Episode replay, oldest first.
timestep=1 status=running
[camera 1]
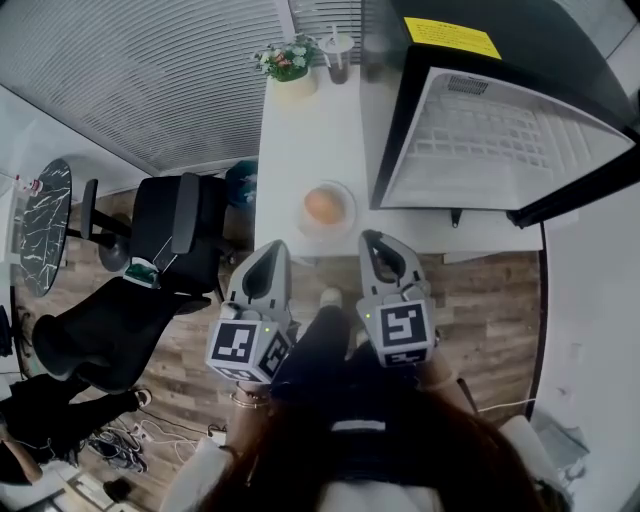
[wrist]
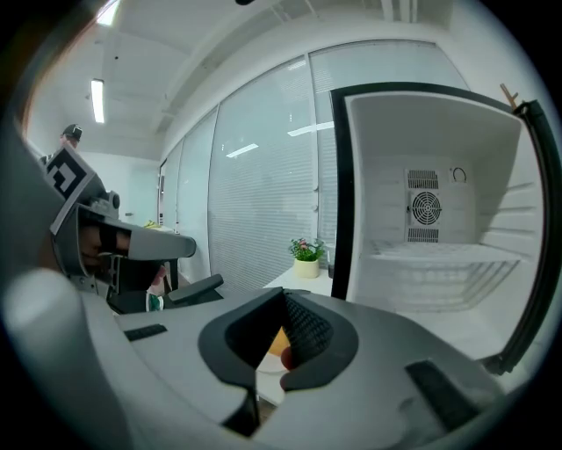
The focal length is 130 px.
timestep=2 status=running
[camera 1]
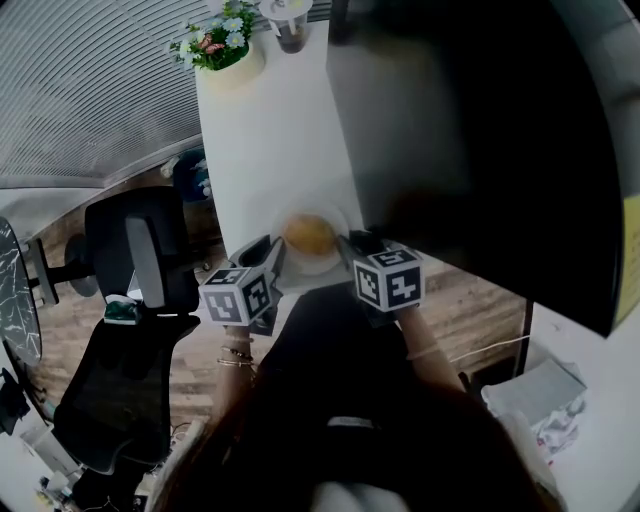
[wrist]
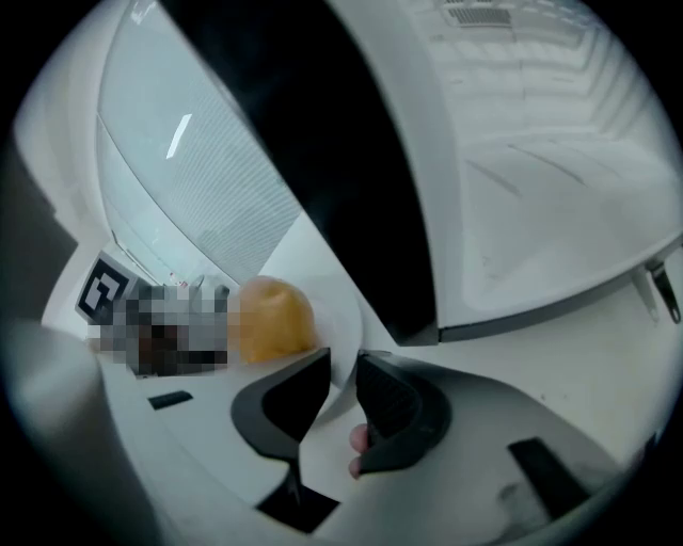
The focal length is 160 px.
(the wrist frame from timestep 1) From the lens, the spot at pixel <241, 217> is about 988 mm away.
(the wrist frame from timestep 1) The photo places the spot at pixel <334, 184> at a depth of 629 mm.
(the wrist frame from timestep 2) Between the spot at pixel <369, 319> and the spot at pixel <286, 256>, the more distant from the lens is the spot at pixel <286, 256>.
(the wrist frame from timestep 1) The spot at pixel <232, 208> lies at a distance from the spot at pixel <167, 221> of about 2277 mm.
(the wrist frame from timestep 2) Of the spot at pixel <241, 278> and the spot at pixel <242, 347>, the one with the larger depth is the spot at pixel <241, 278>.
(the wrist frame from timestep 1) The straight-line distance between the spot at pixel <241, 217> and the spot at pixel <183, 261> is 1657 mm.
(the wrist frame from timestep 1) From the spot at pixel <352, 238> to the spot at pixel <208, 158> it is 1570 mm.
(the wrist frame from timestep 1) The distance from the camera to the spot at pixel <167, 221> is 2218 mm.
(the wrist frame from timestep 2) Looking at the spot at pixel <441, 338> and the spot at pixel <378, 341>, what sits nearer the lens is the spot at pixel <441, 338>.
